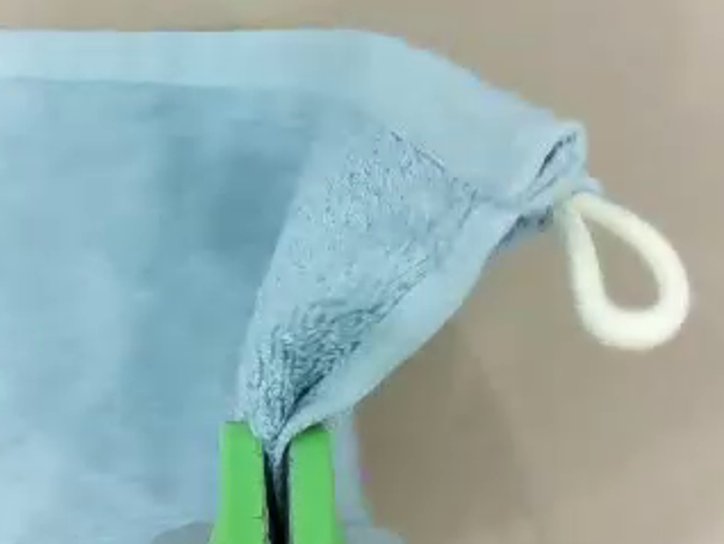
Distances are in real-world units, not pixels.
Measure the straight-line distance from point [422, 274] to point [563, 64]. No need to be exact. 15 cm
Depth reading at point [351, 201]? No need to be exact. 14 cm
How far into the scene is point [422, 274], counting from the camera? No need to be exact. 14 cm
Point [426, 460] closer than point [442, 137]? no
